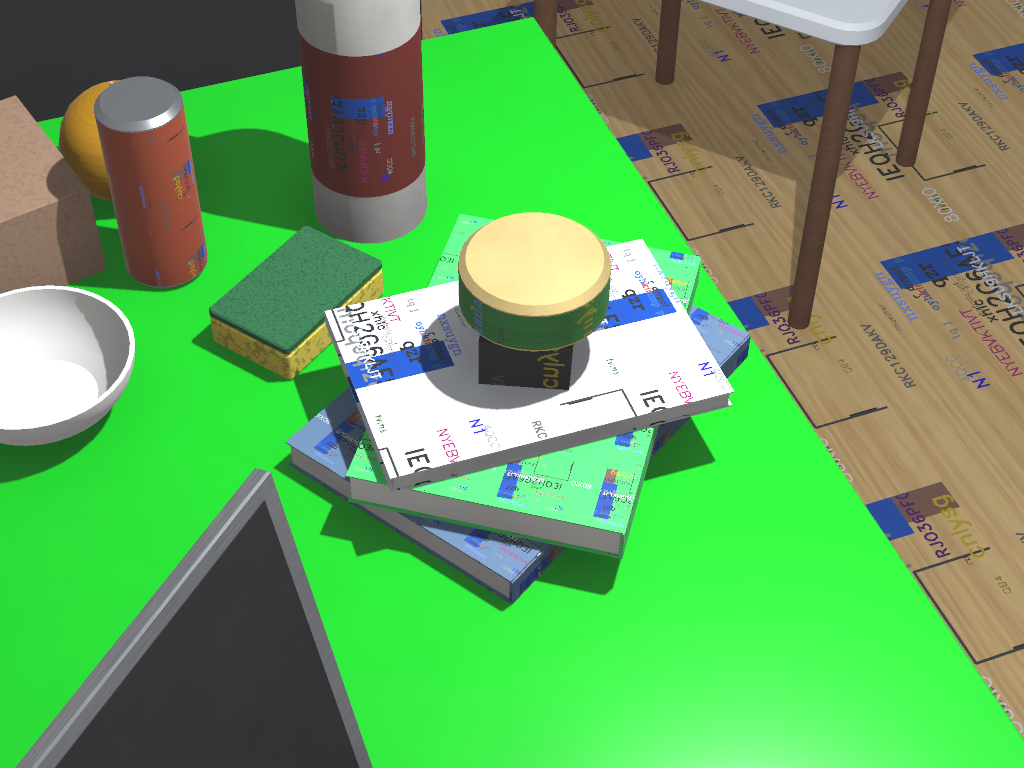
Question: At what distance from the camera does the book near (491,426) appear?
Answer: 0.953m.

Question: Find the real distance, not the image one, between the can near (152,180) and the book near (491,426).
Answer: 0.268m.

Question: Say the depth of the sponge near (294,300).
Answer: 1.060m.

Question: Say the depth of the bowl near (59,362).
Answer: 1.055m.

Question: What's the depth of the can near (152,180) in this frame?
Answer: 1.040m.

